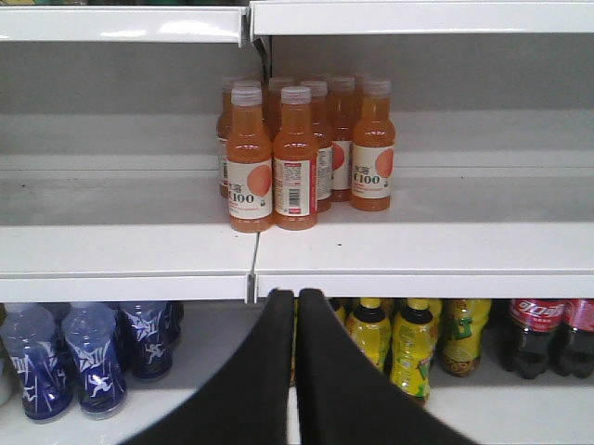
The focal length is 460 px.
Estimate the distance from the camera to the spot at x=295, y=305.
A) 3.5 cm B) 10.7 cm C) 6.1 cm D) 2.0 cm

B) 10.7 cm

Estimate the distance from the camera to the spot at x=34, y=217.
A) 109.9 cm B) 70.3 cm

B) 70.3 cm

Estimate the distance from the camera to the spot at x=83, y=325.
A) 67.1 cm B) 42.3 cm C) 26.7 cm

A) 67.1 cm

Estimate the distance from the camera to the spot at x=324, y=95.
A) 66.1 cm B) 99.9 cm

A) 66.1 cm

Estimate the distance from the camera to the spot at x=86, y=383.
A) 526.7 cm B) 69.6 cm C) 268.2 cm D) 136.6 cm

B) 69.6 cm

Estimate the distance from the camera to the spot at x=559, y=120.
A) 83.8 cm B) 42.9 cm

A) 83.8 cm

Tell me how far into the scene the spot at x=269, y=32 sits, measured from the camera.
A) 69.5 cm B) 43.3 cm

B) 43.3 cm

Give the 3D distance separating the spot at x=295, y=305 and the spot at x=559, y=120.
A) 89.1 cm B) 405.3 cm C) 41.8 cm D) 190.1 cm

A) 89.1 cm

